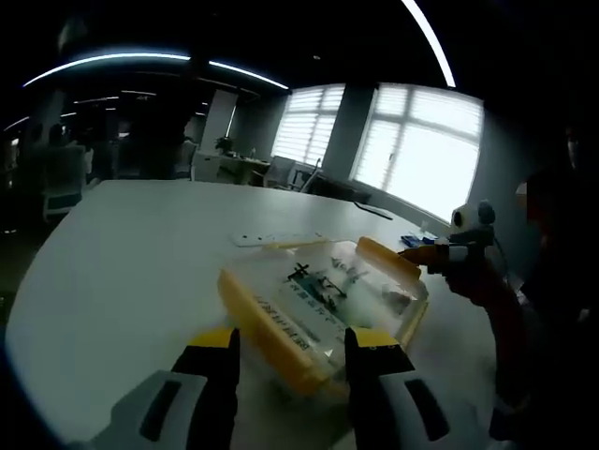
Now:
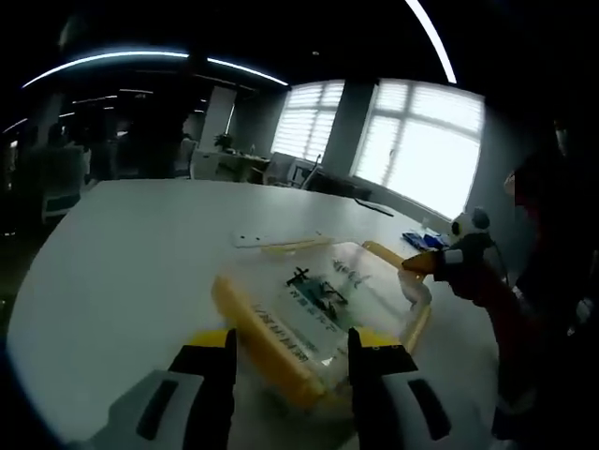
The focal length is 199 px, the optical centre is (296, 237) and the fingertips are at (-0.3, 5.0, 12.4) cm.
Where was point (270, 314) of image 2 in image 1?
[271, 305]
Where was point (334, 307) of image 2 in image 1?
[333, 300]
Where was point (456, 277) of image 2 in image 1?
[454, 274]
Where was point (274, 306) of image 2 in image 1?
[275, 298]
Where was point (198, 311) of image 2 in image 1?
[200, 308]
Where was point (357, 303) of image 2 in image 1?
[356, 297]
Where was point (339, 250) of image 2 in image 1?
[337, 248]
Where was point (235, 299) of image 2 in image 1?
[238, 291]
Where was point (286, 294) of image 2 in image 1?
[287, 288]
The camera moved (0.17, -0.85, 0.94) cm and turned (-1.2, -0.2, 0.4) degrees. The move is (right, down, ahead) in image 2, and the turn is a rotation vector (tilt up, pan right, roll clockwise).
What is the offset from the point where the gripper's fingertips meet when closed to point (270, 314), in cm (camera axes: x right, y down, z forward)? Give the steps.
Match in image 1: (271, 305)
Lens distortion: too large to triangulate
Estimated depth ≈ 12.7 cm
Right of the camera ≈ -1.8 cm
Down from the camera ≈ 5.2 cm
From the fingertips = (right, down, depth) - fingertips = (-1.8, 5.2, 12.7) - (-0.3, 5.0, 12.4) = (-1.5, 0.2, 0.3) cm
Is that point where the fingertips would close? yes
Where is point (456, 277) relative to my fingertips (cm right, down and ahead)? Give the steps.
Match in image 1: (454, 274)
Lens distortion: too large to triangulate
Estimated depth ≈ 22.0 cm
Right of the camera ≈ 23.7 cm
Down from the camera ≈ 6.0 cm
From the fingertips = (right, down, depth) - fingertips = (23.7, 6.0, 22.0) - (-0.3, 5.0, 12.4) = (24.0, 1.0, 9.6) cm
Is that point where the fingertips would close? no
